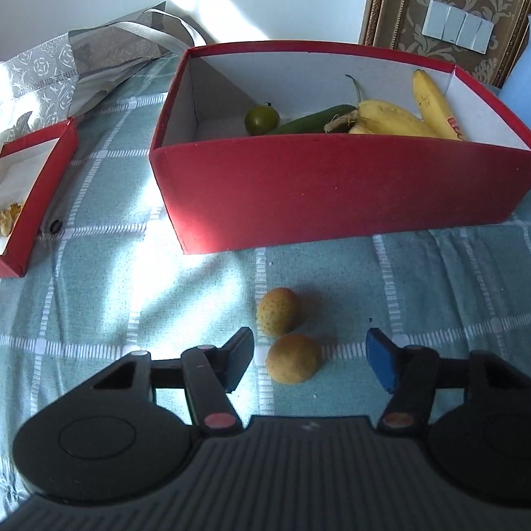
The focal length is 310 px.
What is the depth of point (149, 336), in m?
0.177
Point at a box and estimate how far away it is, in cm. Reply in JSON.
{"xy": [232, 188], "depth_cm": 17.0}
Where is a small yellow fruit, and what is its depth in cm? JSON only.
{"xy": [293, 358], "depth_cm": 16.3}
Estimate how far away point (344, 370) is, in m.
0.181
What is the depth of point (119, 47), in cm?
41.7
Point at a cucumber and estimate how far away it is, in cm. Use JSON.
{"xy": [314, 122], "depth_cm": 25.9}
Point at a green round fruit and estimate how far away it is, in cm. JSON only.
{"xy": [262, 119], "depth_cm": 26.7}
